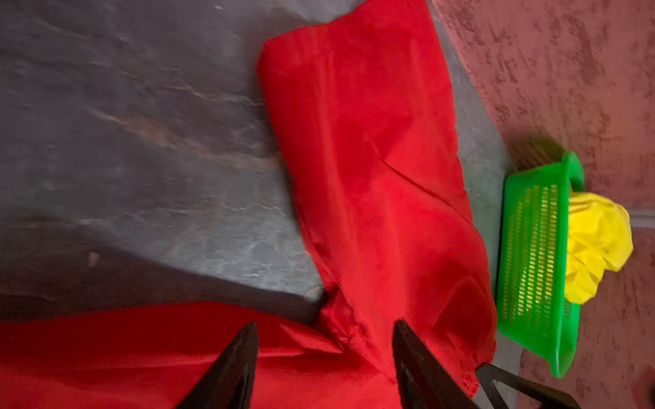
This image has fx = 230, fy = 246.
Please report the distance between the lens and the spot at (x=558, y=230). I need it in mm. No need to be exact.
387
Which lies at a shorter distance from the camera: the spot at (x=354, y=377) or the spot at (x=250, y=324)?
spot at (x=250, y=324)
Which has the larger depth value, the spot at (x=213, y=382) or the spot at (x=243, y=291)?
spot at (x=243, y=291)
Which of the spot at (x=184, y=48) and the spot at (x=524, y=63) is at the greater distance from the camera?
spot at (x=524, y=63)
